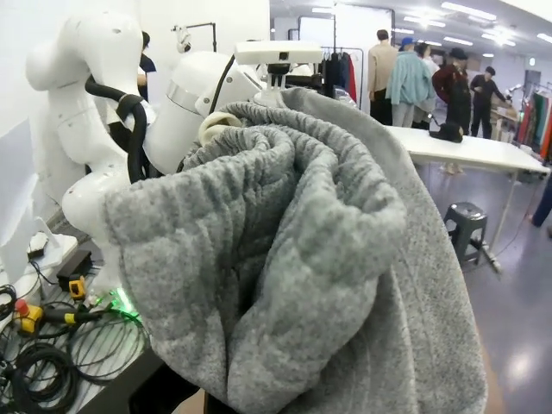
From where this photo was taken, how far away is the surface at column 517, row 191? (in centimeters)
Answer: 319.8 centimeters
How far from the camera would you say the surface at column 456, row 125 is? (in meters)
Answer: 1.757 meters
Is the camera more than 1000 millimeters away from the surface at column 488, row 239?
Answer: yes
